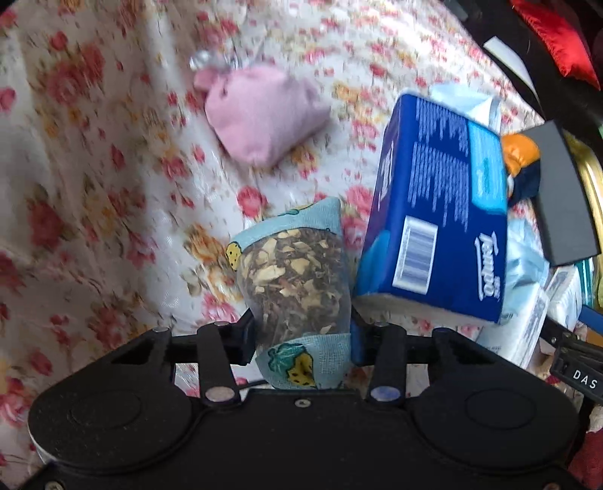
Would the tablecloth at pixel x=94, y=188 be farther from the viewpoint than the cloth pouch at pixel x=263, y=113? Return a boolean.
false

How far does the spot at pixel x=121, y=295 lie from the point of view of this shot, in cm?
14.6cm

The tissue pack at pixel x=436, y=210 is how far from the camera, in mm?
144mm

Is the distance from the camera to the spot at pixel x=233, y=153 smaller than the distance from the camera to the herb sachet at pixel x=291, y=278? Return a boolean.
false

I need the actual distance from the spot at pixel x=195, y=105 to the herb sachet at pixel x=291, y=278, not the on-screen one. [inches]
6.1in

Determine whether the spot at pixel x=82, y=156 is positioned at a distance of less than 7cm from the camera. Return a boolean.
false

